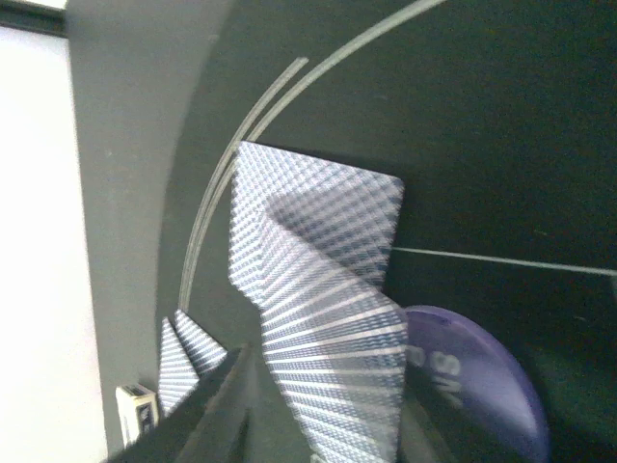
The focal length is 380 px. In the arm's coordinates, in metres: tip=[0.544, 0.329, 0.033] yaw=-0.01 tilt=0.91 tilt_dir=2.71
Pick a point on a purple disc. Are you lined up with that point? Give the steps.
Purple disc: pixel (469, 367)
Spot straight below the gripper: (328, 358)
Offset right in the picture ≈ 0.033 m
Offset up in the picture ≈ 0.006 m (measured in the arm's xy plane; from this camera angle, the point appears below the landing spot)
Picture right, in the arm's axes = (cos(yaw), sin(yaw)) = (cos(-0.01), sin(-0.01)) = (1.000, -0.010)
Picture up, in the arm's axes = (-sin(yaw), cos(yaw)) = (0.010, 1.000)
Move = offset right * picture right + offset up * picture up = 0.033 * (1.000, -0.010) + 0.006 * (0.010, 1.000) = (0.033, 0.006) m
New position = tip + move = (0.544, 0.329) + (0.033, 0.006) = (0.577, 0.335) m
Distance to move = sqrt(0.033^2 + 0.006^2) = 0.034 m
Lined up (within 0.02 m)? 0.034 >= 0.02, so no
